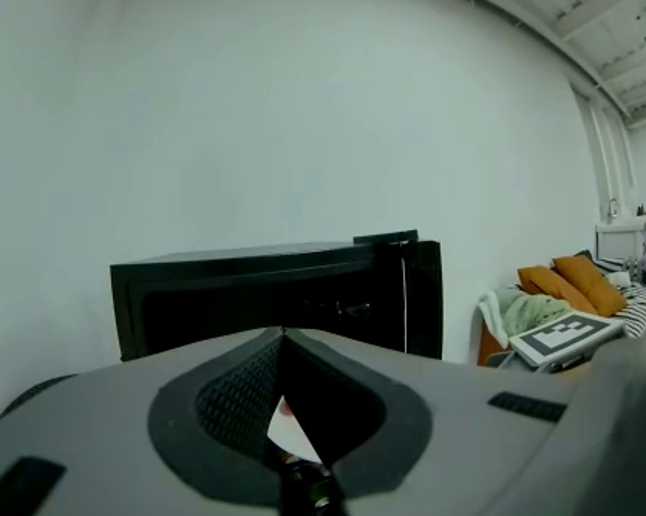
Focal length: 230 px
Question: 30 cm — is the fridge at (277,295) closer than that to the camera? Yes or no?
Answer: no

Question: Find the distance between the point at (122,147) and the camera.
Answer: From where the picture was taken, the point at (122,147) is about 57.9 cm away.

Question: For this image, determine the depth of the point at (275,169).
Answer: Relative to the camera, the point at (275,169) sits at a depth of 75.9 cm.

